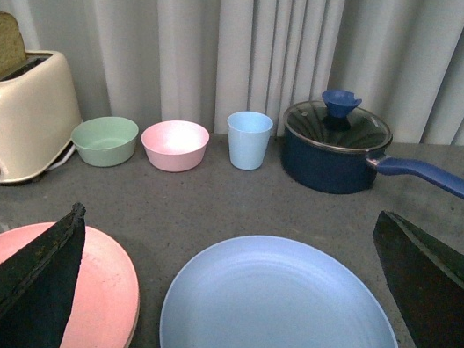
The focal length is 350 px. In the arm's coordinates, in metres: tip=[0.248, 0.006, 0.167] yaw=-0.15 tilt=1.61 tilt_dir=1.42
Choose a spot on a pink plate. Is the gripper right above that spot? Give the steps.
Pink plate: at (103, 320)
Going straight down, the gripper lands: below the picture
Gap right in the picture ≈ -0.111 m
Gap up in the picture ≈ 0.150 m
Picture right, in the arm's axes = (cos(yaw), sin(yaw)) = (cos(-0.15), sin(-0.15)) = (0.989, -0.149)
Picture up, in the arm's axes = (-sin(yaw), cos(yaw)) = (0.149, 0.989)
Move = gap right · picture right + gap up · picture up = -0.111 · (0.989, -0.149) + 0.150 · (0.149, 0.989) = (-0.087, 0.165) m
New position = tip + move = (0.248, 0.006) + (-0.087, 0.165) = (0.161, 0.171) m
Distance to move = √((-0.087)² + 0.165²) = 0.187 m
Lined up (within 0.02 m)? 0.187 ≥ 0.02, so no
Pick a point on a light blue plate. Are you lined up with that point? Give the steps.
Light blue plate: at (272, 292)
Going straight down, the gripper lands: below the picture
Gap right in the picture ≈ 0.069 m
Gap up in the picture ≈ 0.187 m
Picture right, in the arm's axes = (cos(yaw), sin(yaw)) = (cos(-0.15), sin(-0.15)) = (0.989, -0.149)
Picture up, in the arm's axes = (-sin(yaw), cos(yaw)) = (0.149, 0.989)
Move = gap right · picture right + gap up · picture up = 0.069 · (0.989, -0.149) + 0.187 · (0.149, 0.989) = (0.096, 0.175) m
New position = tip + move = (0.248, 0.006) + (0.096, 0.175) = (0.344, 0.181) m
Distance to move = √(0.096² + 0.175²) = 0.200 m
Lined up (within 0.02 m)? 0.200 ≥ 0.02, so no
